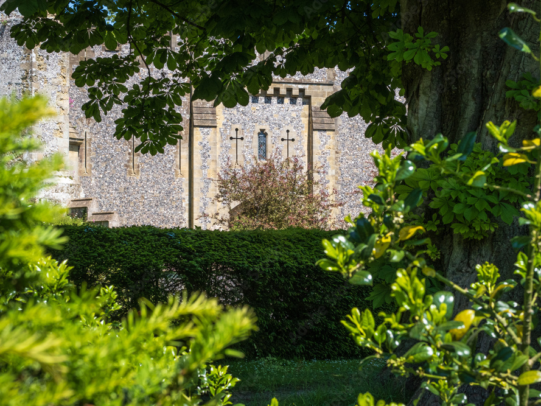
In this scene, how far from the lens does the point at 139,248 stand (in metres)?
8.77

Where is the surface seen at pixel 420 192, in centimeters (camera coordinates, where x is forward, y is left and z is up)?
(221, -37, 3)

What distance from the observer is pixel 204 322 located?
1583mm

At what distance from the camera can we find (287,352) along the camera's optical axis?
943 centimetres

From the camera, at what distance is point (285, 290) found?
9.37 meters

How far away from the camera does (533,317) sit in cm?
223

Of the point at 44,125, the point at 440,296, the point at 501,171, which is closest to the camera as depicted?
the point at 440,296

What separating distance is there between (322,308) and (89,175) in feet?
80.0

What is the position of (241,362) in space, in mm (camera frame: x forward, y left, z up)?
(8932, 286, -1564)

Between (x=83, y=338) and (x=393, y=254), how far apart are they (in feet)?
2.87

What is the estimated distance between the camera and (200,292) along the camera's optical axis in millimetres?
8887

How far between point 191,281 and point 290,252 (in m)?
1.26

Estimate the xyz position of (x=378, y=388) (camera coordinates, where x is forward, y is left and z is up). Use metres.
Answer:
(6.42, -0.76, -1.31)

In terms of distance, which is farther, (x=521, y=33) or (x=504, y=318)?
(x=521, y=33)

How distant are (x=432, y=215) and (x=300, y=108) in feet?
98.8

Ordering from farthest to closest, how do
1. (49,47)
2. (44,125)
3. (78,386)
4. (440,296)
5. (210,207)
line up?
1. (210,207)
2. (44,125)
3. (49,47)
4. (440,296)
5. (78,386)

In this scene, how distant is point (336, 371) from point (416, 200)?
6136mm

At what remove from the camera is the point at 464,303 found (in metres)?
5.02

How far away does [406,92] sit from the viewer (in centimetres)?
595

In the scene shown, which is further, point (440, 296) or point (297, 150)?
point (297, 150)

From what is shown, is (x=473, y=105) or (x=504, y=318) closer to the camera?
(x=504, y=318)

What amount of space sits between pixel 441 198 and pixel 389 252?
6.42ft

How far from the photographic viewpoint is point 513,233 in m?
4.72
